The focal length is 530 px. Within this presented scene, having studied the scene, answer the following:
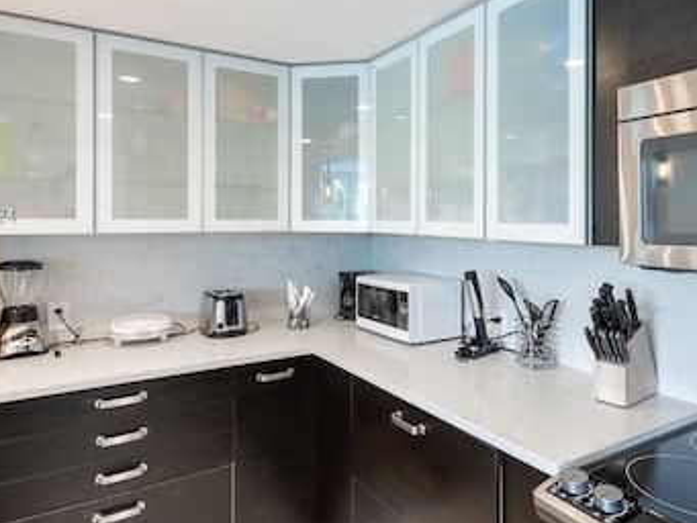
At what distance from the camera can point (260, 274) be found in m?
2.87

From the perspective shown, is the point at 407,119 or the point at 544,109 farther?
the point at 407,119

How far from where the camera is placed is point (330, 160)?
2.59m

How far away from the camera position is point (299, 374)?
231cm

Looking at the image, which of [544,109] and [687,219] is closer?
[687,219]

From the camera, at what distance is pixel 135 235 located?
8.45ft

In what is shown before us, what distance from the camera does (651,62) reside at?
3.70 ft

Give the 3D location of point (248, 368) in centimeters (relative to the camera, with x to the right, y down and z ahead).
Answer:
(-38, 41, 220)

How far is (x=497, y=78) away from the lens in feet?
5.58

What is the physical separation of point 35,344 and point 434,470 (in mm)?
1654

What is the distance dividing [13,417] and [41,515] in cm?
34

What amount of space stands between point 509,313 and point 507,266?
194mm

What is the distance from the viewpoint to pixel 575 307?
185 centimetres

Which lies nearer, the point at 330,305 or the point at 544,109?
the point at 544,109

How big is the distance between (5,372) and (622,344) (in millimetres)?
2101

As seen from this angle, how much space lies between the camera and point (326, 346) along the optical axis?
7.57 feet

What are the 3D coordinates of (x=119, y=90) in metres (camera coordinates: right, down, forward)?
(-0.91, -0.71, 2.23)

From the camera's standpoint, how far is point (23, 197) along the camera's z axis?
2.13 meters

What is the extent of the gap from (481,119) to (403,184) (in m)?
0.56

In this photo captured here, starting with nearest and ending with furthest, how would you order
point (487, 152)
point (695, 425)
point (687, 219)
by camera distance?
point (687, 219) → point (695, 425) → point (487, 152)

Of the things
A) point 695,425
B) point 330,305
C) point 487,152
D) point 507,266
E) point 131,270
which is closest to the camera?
point 695,425

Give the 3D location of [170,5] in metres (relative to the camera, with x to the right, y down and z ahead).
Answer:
(-0.62, -0.92, 1.88)

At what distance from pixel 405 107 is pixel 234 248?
116 centimetres
